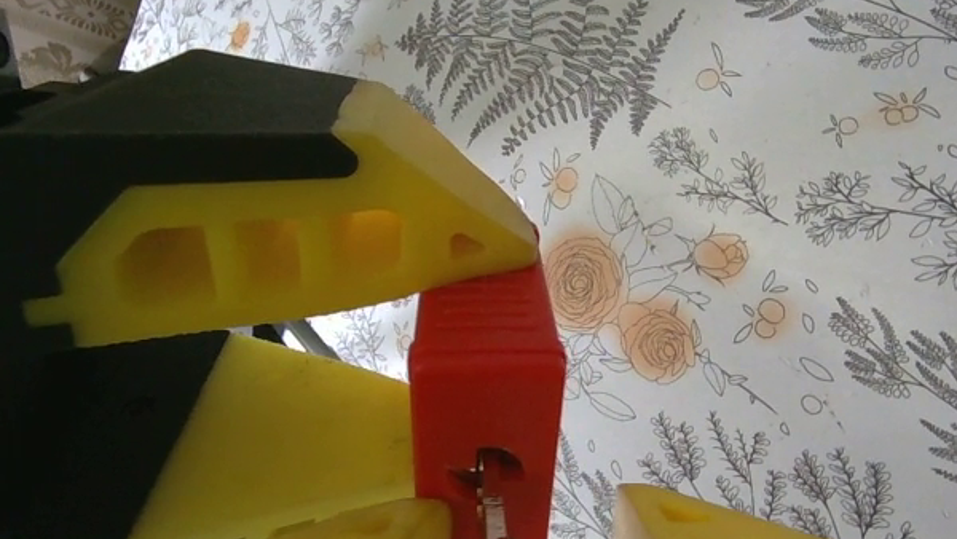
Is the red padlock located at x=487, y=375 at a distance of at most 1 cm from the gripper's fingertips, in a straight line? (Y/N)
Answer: N
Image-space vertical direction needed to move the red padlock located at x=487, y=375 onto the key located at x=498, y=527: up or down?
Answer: down
